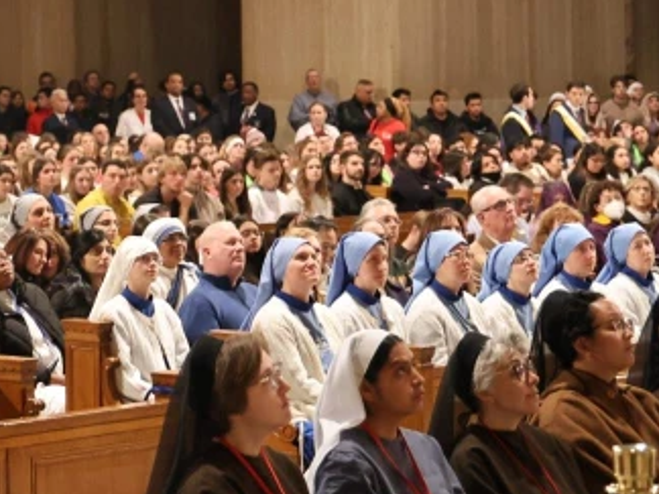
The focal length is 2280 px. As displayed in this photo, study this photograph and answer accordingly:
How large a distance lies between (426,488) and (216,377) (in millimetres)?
762

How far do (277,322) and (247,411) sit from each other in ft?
10.4

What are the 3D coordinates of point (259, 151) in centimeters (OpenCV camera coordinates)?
(-48, -66, 1578)

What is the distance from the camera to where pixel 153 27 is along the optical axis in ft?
86.2

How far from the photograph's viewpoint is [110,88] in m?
24.0

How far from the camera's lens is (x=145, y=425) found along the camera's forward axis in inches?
321

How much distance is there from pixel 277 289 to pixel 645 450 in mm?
4969

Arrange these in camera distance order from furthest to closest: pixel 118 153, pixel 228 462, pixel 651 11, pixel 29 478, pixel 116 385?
pixel 651 11 → pixel 118 153 → pixel 116 385 → pixel 29 478 → pixel 228 462

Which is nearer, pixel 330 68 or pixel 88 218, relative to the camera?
pixel 88 218

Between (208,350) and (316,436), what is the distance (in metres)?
0.91

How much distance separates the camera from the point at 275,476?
611cm

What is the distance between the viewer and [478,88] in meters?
23.5

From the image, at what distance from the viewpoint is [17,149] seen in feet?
56.7

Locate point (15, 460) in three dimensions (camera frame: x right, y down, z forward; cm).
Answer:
(-104, 71, 758)

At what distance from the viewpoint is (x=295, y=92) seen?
23.2m

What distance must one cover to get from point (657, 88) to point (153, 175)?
52.3ft

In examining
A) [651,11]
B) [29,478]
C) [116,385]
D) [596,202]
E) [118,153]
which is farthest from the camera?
[651,11]

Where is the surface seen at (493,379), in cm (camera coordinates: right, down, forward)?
(46, 37, 655)

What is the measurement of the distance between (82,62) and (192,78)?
1916 mm

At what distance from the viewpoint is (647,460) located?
4.56 meters

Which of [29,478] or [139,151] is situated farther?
[139,151]

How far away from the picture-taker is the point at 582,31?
25.0 meters

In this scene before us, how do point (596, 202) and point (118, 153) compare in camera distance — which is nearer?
point (596, 202)
